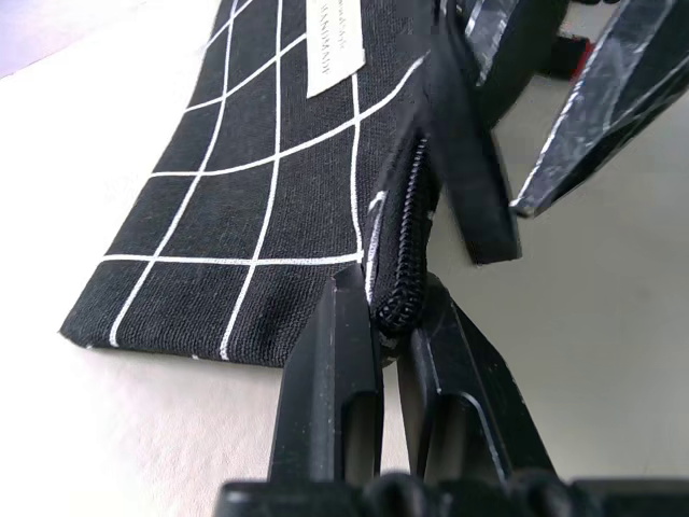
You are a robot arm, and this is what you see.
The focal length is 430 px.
3D dist point (420, 156) to point (118, 348) (mm) = 118
3D dist point (159, 255) to point (221, 319) (mm) = 41
3D dist point (280, 46) to point (547, 149) (mm) = 155
which farther point (280, 46) vs point (481, 17) = point (280, 46)
nearer item, point (547, 149) vs point (118, 348) = point (547, 149)
viewer distance to point (221, 319) (mm) = 131
